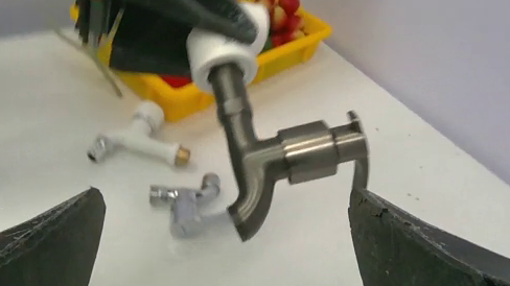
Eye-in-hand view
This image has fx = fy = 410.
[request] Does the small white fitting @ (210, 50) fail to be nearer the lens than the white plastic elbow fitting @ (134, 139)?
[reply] no
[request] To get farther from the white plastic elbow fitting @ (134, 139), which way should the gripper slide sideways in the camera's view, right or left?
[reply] right
